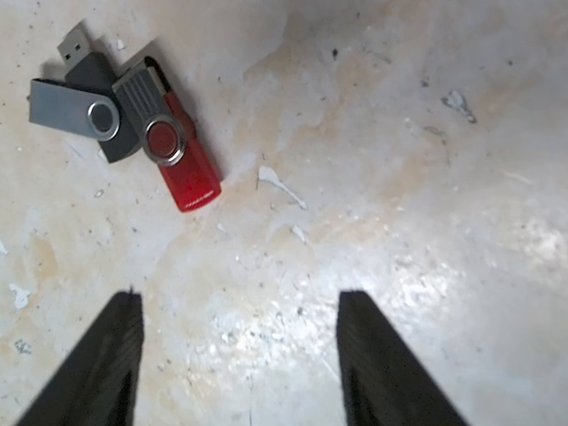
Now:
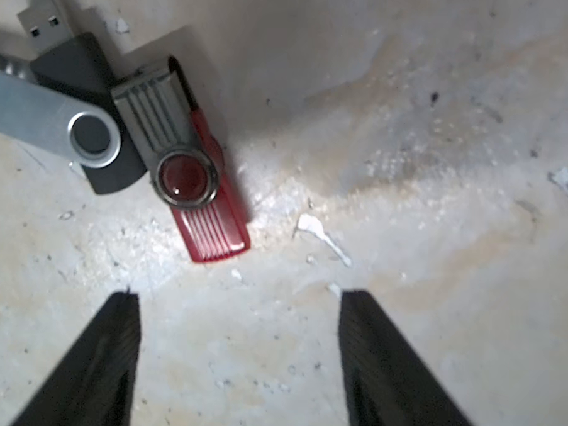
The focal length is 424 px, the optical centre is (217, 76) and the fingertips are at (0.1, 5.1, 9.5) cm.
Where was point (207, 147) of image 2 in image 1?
[181, 119]
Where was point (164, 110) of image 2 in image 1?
[145, 92]
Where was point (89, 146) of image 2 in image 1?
[100, 127]
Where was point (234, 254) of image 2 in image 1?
[208, 200]
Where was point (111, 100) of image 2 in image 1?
[111, 90]
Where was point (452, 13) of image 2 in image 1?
out of view
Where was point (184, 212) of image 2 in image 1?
[169, 170]
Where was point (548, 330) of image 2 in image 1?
[491, 248]
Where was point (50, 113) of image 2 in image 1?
[76, 106]
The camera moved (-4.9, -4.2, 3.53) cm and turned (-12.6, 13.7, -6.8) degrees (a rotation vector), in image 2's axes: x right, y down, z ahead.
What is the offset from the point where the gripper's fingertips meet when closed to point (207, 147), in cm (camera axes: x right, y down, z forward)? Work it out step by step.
In image 1: (181, 119)
Lens distortion: small
Without the rotation = (181, 119) rotated by (12.6, -13.7, 6.8) degrees = (75, 14)
Disparity in y = 14 - 147 = -133 px
Pixels from centre = 14 - 76 = -62 px
Depth = (focal length * move down - pixels from centre * move ahead) / disparity = (424 * (-4.2) - (-62) * 3.53) / (-133) = (-1780.8 - (-218.86)) / (-133) = -1561.94 / (-133) = 11.7 cm
Right of the camera: about -0.3 cm
Down from the camera: about 1.8 cm
From the fingertips = (right, down, depth) - fingertips = (-0.3, 1.8, 11.7) - (0.1, 5.1, 9.5) = (-0.4, -3.3, 2.2) cm
Would the fingertips close on that exact spot? no
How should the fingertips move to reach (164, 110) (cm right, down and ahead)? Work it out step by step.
In image 1: (145, 92)
Lens distortion: small
Without the rotation = (145, 92) rotated by (12.6, -13.7, 6.8) degrees = (36, -21)
Disparity in y = -21 - 110 = -131 px
Pixels from centre = -21 - 76 = -97 px
Depth = (focal length * move down - pixels from centre * move ahead) / disparity = (424 * (-4.2) - (-97) * 3.53) / (-131) = (-1780.8 - (-342.41)) / (-131) = -1438.39 / (-131) = 11.0 cm
Right of the camera = (x - centre x) * depth / focal length = (164 - 217) * 11.0 / 424 = -1.4 cm
Down from the camera = (y - centre y) * depth / focal length = (110 - 76) * 11.0 / 424 = 0.9 cm
From the fingertips = (right, down, depth) - fingertips = (-1.4, 0.9, 11.0) - (0.1, 5.1, 9.5) = (-1.5, -4.2, 1.5) cm
Would the fingertips close on that exact spot? no
